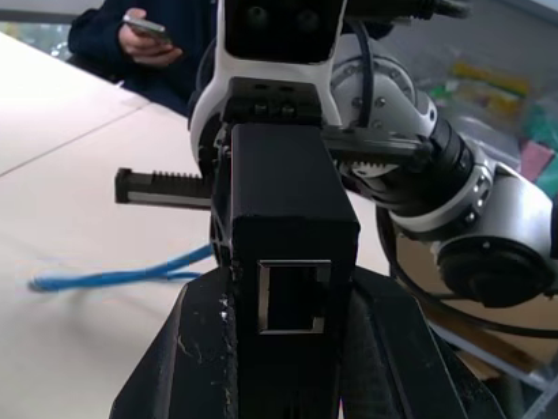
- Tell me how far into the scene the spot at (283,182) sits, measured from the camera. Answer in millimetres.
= 94
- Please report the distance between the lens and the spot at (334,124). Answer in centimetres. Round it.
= 22
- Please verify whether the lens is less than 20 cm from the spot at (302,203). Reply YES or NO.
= YES
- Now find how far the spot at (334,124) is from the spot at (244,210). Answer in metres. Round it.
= 0.14
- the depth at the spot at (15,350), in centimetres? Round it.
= 29
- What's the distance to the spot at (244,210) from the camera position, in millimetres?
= 84
